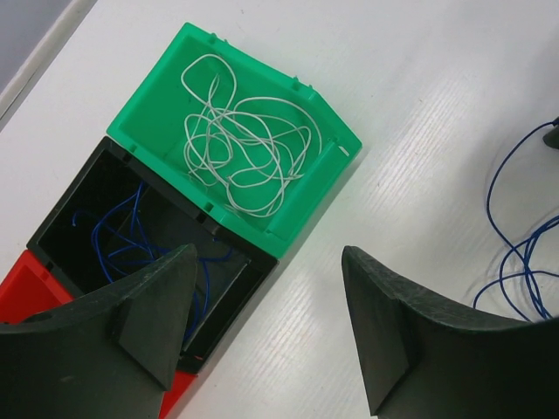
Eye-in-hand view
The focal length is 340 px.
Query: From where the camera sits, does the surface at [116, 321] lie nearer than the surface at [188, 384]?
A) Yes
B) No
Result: A
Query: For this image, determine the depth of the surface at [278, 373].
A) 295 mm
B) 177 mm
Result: A
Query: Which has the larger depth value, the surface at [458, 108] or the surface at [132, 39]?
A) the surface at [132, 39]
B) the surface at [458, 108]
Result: A
